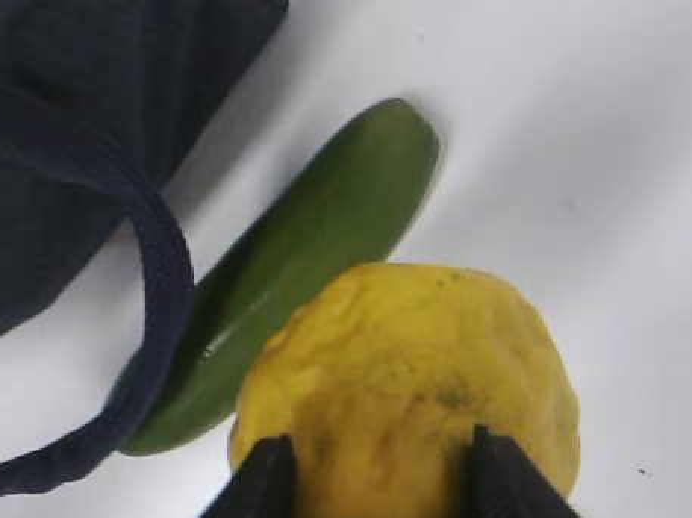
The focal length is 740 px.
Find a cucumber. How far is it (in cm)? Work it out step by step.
Pixel: (352, 203)
Edge pixels: (125, 453), (427, 122)
Span in pixels = sqrt((427 - 125)^2 + (453 - 122)^2) = 448 px
Actual span: about 17.2 cm
Distance = focal length * actual span / span in pixels = 740 * 17.2 / 448 = 28.4 cm
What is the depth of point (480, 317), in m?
0.14
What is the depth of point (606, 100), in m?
0.31
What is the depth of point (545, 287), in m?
0.32
